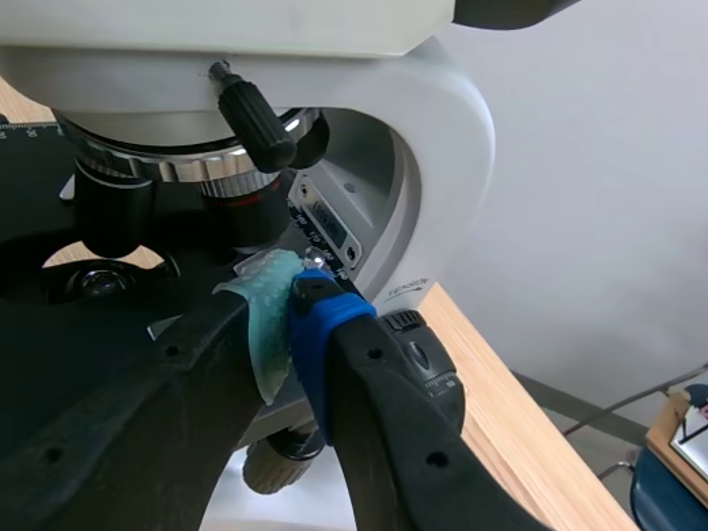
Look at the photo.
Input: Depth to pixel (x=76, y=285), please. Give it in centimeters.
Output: Pixel (x=76, y=285) sits 16.0 centimeters from the camera.
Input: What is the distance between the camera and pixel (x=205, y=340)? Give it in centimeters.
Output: Pixel (x=205, y=340) appears at a camera distance of 9.3 centimeters.
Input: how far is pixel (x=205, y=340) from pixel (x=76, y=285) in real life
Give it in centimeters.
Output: Pixel (x=205, y=340) lies at a distance from pixel (x=76, y=285) of about 9.0 centimeters.
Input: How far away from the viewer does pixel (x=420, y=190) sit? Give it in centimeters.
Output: From the viewpoint of this photo, pixel (x=420, y=190) is 17.4 centimeters away.
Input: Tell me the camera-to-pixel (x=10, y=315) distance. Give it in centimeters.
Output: The distance between the lens and pixel (x=10, y=315) is 13.6 centimeters.
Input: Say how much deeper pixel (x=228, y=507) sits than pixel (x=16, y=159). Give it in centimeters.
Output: The difference in camera distance, pixel (x=228, y=507) minus pixel (x=16, y=159), is 7.7 centimeters.
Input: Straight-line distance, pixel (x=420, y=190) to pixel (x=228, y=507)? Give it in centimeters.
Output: In the real scene, pixel (x=420, y=190) and pixel (x=228, y=507) are separated by 18.2 centimeters, point to point.
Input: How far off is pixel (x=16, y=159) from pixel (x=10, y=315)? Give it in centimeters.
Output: In the real scene, pixel (x=10, y=315) and pixel (x=16, y=159) are separated by 6.7 centimeters, point to point.
